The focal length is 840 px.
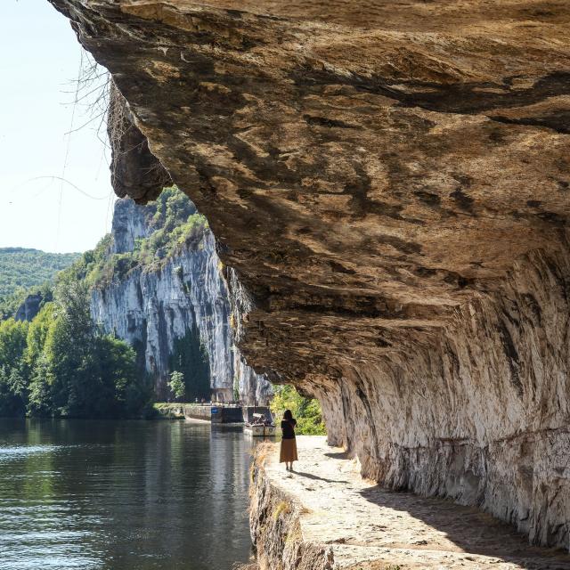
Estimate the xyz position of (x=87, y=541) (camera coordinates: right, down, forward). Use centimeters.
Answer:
(-540, 703, 2289)

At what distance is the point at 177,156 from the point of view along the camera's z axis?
6250mm

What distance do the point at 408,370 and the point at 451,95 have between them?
855 centimetres

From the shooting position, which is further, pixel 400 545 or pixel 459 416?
pixel 459 416

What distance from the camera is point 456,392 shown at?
1128cm

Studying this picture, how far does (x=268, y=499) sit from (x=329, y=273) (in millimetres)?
8396

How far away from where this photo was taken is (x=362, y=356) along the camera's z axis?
47.4 ft

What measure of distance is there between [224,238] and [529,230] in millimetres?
2868

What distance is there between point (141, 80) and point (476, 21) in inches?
82.8

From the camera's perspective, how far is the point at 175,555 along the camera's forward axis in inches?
826

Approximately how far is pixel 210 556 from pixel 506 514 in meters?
12.4

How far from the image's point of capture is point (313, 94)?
207 inches

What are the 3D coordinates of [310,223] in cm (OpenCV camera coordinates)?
(23, -56, 760)

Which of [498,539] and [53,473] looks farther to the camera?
[53,473]

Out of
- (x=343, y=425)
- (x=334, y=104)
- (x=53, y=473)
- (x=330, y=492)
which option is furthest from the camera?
(x=53, y=473)

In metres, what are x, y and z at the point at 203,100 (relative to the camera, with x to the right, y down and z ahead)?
(-0.52, -1.19, 5.37)

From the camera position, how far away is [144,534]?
77.9 feet

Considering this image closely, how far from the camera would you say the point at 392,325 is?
11.2m

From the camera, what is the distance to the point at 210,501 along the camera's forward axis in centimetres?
2903

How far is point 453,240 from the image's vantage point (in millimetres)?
7875

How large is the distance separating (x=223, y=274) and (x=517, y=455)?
6.56 m

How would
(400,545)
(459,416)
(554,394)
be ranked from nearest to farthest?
(554,394)
(400,545)
(459,416)

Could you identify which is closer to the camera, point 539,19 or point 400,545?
point 539,19
